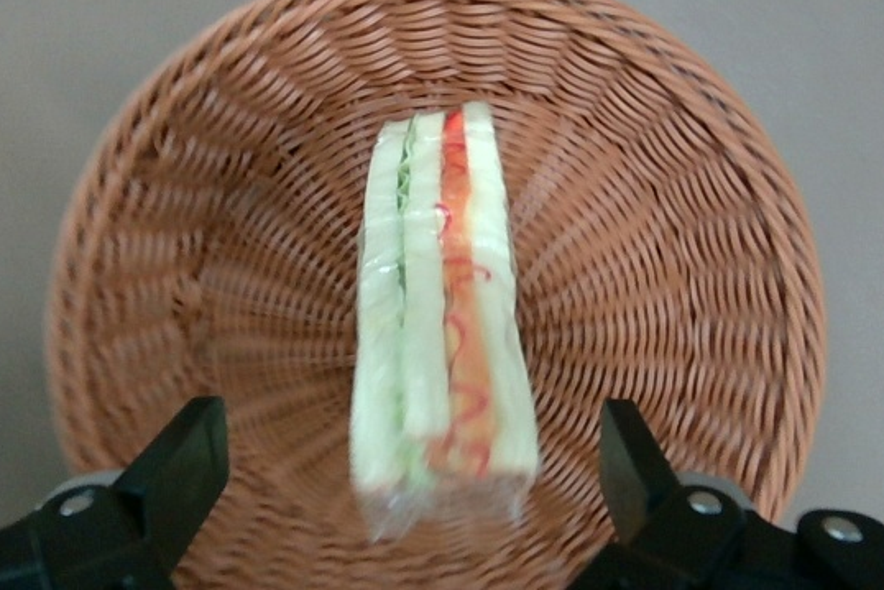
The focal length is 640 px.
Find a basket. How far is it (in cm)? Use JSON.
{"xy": [204, 270], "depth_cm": 27.8}
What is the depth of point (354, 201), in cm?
27.5
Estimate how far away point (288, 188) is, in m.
0.277
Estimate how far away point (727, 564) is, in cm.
9.4
